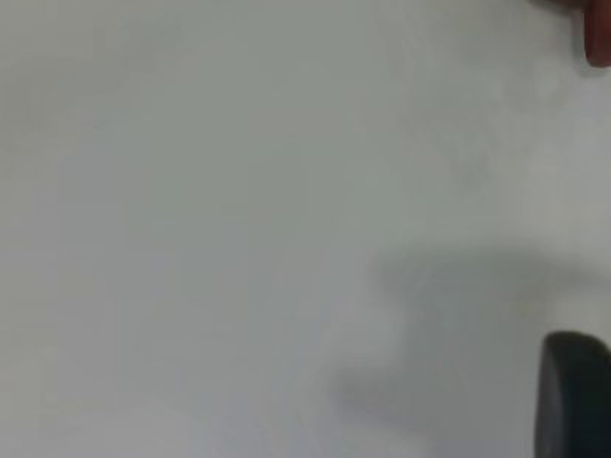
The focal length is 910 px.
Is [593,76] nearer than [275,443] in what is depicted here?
Yes

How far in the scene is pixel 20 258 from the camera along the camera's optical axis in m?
0.569

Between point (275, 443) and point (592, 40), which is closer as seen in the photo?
point (592, 40)

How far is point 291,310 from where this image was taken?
53.4 centimetres

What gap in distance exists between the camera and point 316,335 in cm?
53.1

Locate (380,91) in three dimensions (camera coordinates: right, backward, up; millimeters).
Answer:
(44, -525, 81)

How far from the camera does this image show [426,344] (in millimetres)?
518

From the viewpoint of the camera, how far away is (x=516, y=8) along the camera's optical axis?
509 mm

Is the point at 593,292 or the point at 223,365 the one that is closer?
the point at 593,292

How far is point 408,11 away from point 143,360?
260 millimetres

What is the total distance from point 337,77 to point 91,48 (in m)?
0.154

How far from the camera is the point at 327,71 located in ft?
1.745

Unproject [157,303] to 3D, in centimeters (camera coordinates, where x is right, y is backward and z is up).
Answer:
(-8.8, -55.1, -4.4)

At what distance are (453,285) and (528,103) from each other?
11.3 centimetres

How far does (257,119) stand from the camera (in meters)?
0.540

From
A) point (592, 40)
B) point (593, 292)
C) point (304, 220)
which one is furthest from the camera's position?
point (304, 220)

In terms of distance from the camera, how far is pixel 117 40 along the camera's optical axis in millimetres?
558

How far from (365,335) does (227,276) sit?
8.9cm

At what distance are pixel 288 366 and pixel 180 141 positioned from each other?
14.9cm

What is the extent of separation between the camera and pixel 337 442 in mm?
527

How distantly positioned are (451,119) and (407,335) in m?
0.127

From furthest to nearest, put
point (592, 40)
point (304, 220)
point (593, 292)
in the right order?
point (304, 220) → point (593, 292) → point (592, 40)

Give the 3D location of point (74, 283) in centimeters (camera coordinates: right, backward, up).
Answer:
(-13.9, -56.1, -3.3)
